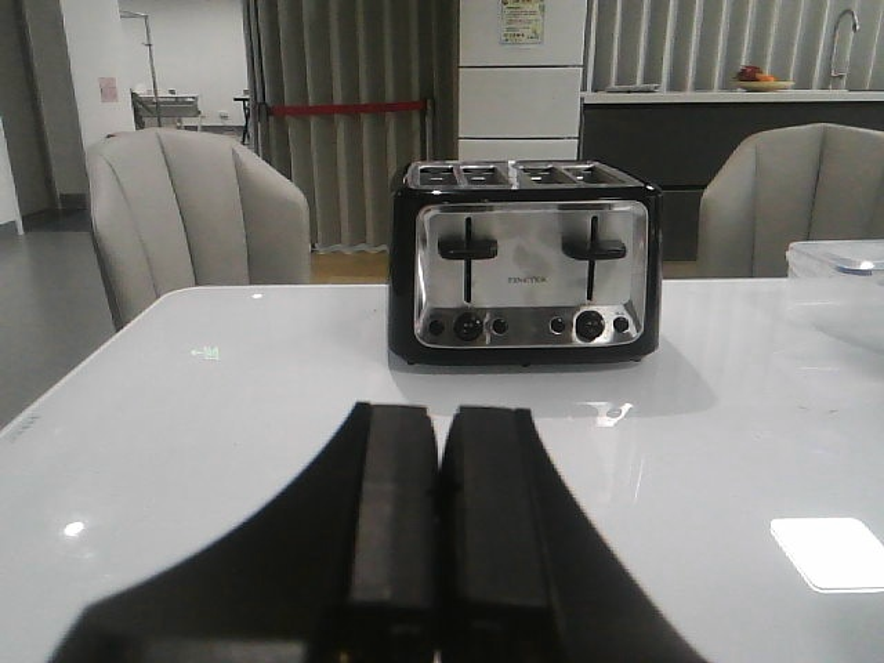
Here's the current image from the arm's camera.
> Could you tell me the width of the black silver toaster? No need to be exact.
246mm.
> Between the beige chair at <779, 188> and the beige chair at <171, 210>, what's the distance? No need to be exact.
1415mm.
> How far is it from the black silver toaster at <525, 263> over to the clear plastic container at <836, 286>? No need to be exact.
358mm.
